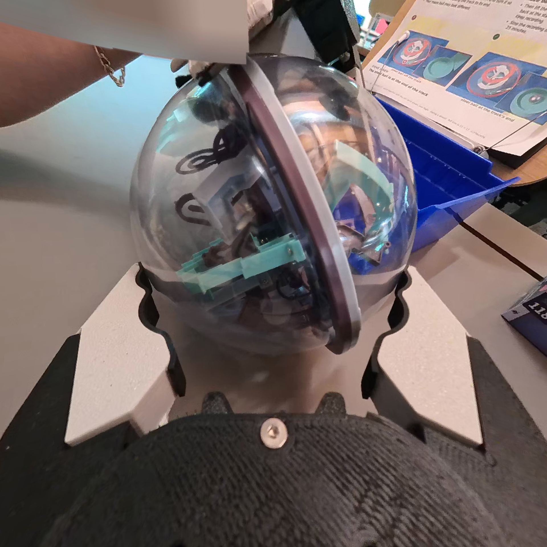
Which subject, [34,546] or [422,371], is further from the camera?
[422,371]

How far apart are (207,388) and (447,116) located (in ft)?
1.460

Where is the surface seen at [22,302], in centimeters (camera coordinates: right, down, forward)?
(-17.4, 2.0, 15.9)

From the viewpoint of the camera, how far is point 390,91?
0.364 meters

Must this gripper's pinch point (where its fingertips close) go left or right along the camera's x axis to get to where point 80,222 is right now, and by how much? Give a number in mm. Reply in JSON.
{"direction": "left", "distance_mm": 178}

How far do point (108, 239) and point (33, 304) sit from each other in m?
0.073

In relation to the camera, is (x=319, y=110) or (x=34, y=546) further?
(x=319, y=110)

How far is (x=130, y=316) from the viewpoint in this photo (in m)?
0.085

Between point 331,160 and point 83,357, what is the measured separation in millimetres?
100

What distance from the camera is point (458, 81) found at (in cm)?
32.0

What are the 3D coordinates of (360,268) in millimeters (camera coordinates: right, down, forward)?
(33, -2, 86)

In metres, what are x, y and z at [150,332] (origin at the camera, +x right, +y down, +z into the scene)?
(-0.042, 0.020, 0.078)

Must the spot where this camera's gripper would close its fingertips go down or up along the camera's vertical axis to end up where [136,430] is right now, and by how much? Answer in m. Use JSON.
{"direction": "down", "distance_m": 0.055}

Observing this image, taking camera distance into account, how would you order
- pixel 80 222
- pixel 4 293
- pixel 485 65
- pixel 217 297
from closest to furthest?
1. pixel 217 297
2. pixel 4 293
3. pixel 80 222
4. pixel 485 65

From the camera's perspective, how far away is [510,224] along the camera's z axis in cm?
43.9

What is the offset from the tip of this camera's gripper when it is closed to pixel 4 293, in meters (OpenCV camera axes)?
(-0.187, 0.028, 0.007)

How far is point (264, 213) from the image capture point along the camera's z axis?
2.95 inches

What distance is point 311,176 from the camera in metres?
0.065

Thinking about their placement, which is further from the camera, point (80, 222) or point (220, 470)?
point (80, 222)

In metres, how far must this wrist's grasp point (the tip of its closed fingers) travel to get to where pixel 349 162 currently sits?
0.081

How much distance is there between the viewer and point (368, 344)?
20.3 cm

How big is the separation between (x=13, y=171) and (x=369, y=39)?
8.685 feet

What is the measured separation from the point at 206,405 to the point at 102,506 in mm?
23

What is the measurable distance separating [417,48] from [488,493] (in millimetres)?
529

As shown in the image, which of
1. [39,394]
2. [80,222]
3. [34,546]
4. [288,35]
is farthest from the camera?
[80,222]

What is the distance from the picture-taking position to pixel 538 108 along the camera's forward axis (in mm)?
275

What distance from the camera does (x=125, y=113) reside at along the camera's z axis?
14.04 inches
